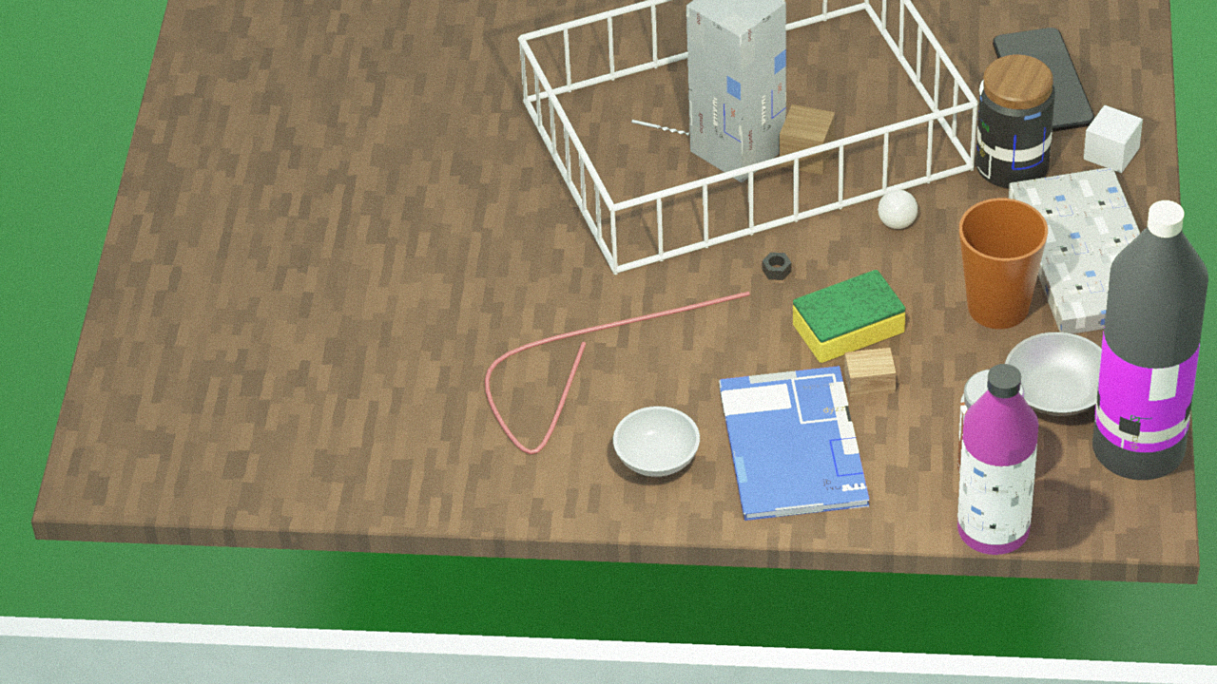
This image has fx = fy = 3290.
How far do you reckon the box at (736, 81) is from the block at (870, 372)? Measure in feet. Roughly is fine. roughly 1 ft
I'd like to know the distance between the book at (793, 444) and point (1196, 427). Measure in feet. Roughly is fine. About 3 ft apart.
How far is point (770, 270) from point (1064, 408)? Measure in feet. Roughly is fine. Just about 1 ft.
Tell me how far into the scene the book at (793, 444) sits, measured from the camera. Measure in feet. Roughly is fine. Estimated at 10 ft.
